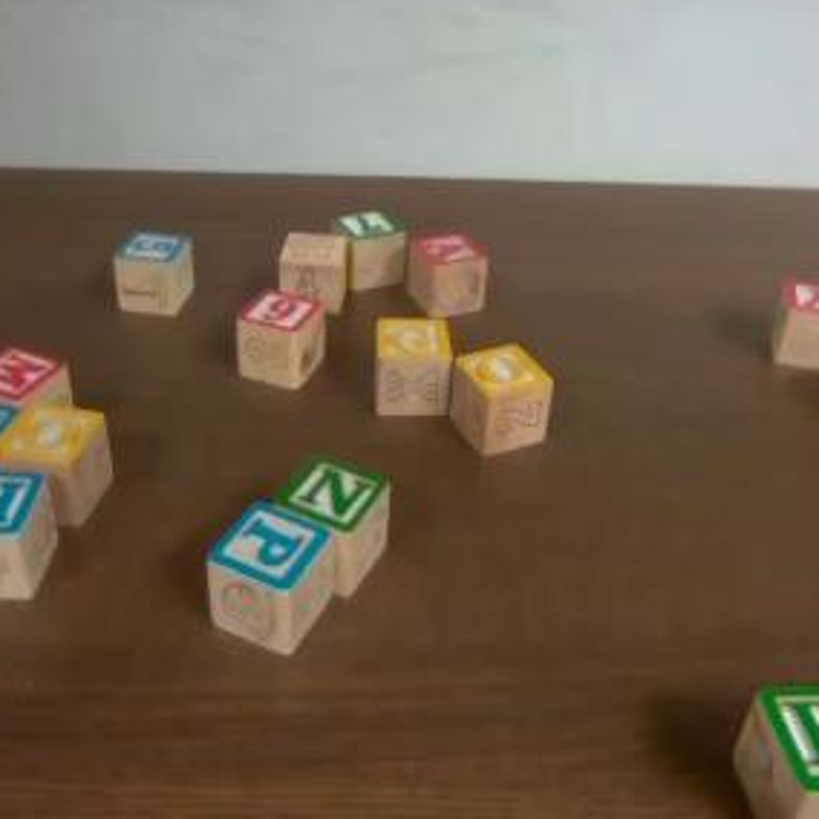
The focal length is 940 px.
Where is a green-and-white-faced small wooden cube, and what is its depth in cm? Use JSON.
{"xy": [338, 497], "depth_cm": 31.4}
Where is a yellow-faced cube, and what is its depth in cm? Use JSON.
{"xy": [500, 384], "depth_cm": 37.6}
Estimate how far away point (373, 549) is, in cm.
32.4
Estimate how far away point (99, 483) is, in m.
0.350
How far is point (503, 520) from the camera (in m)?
0.352
